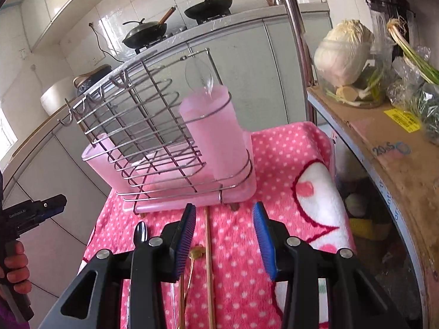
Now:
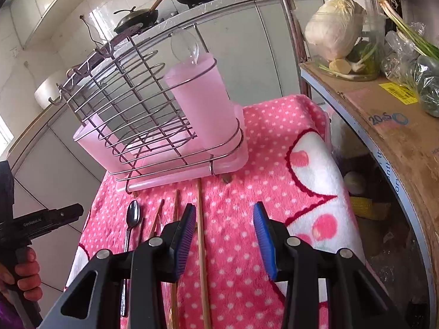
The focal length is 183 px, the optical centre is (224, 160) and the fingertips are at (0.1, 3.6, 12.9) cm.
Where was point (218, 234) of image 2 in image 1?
[226, 260]
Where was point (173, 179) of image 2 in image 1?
[181, 204]
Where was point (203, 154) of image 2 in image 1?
[213, 184]
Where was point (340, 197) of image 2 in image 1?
[341, 228]
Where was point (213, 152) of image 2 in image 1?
[222, 182]
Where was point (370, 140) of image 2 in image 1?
[373, 170]
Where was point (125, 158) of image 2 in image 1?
[134, 181]
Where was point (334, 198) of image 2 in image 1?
[336, 229]
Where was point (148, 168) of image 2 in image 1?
[157, 193]
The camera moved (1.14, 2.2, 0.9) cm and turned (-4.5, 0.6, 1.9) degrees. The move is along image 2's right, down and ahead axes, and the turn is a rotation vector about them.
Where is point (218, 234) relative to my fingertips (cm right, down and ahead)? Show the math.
Match in image 1: (226, 260)
Lens distortion: too large to triangulate
Depth ≈ 21.7 cm
Right of the camera ≈ -0.7 cm
Down from the camera ≈ 9.3 cm
From the fingertips = (right, down, depth) - fingertips = (-0.7, 9.3, 21.7) - (0.1, 3.6, 12.9) = (-0.8, 5.7, 8.8) cm
Between the fingers? no
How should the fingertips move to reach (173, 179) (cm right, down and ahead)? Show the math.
Match in image 1: (181, 204)
Lens distortion: too large to triangulate
Depth ≈ 27.1 cm
Right of the camera ≈ -7.8 cm
Down from the camera ≈ 2.9 cm
From the fingertips = (right, down, depth) - fingertips = (-7.8, 2.9, 27.1) - (0.1, 3.6, 12.9) = (-7.9, -0.7, 14.2) cm
Between the fingers? no
